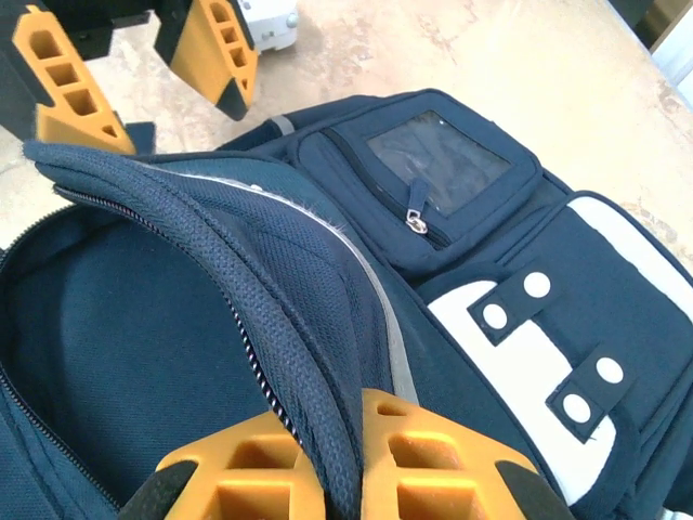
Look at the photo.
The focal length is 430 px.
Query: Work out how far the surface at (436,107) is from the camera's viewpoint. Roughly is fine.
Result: Close to 332mm.
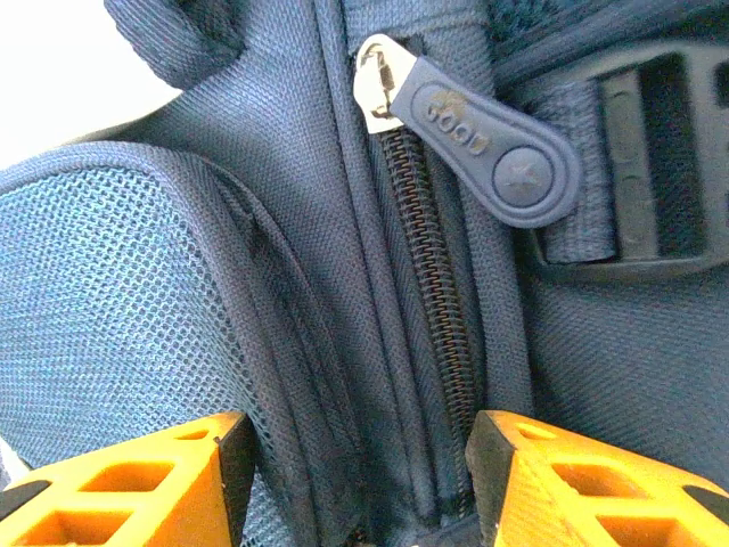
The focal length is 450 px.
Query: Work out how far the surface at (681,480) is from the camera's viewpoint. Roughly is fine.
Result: Close to 64mm.
